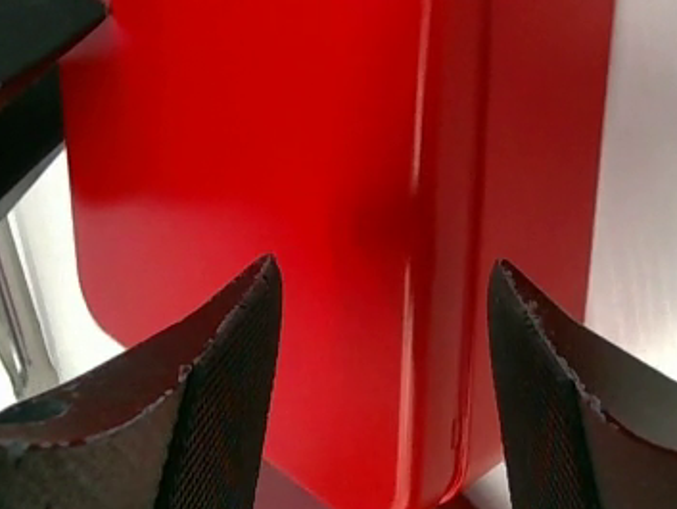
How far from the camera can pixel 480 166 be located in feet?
0.51

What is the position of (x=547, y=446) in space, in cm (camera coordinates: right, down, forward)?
(2.6, 2.4, 9.4)

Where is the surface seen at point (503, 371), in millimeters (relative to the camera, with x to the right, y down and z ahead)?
(29, 20, 130)

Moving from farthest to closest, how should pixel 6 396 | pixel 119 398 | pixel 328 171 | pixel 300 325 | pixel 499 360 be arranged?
pixel 6 396 → pixel 300 325 → pixel 328 171 → pixel 499 360 → pixel 119 398

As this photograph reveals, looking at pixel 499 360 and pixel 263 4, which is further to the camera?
pixel 263 4

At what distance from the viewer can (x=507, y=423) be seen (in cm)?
12.6

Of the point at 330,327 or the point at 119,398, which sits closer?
the point at 119,398

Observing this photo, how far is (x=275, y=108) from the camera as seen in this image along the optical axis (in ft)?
0.59

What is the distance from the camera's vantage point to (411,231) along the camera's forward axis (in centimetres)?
15.5

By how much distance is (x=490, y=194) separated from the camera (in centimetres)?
16.0

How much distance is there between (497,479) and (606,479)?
18.8 cm

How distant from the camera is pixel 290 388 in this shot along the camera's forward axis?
201 mm

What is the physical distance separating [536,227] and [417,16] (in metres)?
0.06

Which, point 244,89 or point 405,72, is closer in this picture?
point 405,72

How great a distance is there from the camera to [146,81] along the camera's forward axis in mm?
225

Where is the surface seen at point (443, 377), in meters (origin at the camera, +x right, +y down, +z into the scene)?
(0.023, 0.027, 0.167)

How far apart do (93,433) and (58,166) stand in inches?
16.68

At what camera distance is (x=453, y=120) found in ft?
0.48

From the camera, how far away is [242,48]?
18.4 centimetres

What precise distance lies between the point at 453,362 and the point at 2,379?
1.854 ft

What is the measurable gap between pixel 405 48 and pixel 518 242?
0.06 meters

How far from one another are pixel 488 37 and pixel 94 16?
0.14 metres

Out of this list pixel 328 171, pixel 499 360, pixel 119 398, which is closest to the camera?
pixel 119 398
